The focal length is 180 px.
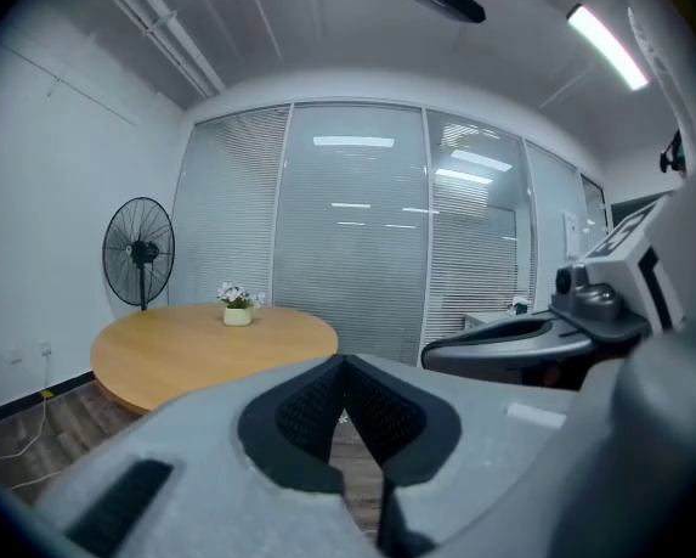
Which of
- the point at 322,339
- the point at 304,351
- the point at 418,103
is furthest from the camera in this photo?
the point at 418,103

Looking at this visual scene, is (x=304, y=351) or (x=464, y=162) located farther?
(x=464, y=162)

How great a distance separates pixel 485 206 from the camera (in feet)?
3.909

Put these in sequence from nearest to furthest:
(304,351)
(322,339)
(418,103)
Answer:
(304,351)
(322,339)
(418,103)

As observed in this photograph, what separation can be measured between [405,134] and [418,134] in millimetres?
113

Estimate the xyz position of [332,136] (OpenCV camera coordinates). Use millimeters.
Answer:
(-117, -1084, 1169)

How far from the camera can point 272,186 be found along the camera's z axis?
3.943 ft

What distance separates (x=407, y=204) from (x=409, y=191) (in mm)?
105

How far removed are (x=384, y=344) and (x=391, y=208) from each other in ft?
3.165

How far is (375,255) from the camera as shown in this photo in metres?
1.231

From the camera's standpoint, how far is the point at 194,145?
118.3 centimetres

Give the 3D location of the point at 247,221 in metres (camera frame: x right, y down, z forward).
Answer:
(-0.754, -0.421, 1.224)

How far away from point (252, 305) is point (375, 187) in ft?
3.547

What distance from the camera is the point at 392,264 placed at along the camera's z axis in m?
1.234

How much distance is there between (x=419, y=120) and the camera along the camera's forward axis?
1145mm

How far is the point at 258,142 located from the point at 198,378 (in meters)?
1.635

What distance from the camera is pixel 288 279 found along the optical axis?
49.22 inches

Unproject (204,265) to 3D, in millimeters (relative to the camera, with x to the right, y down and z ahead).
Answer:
(-1163, -93, 1259)

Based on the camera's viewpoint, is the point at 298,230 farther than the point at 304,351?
Yes

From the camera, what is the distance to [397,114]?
45.04 inches

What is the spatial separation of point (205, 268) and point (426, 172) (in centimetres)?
188.6

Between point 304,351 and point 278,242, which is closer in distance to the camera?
point 304,351

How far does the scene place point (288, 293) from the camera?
4.127ft
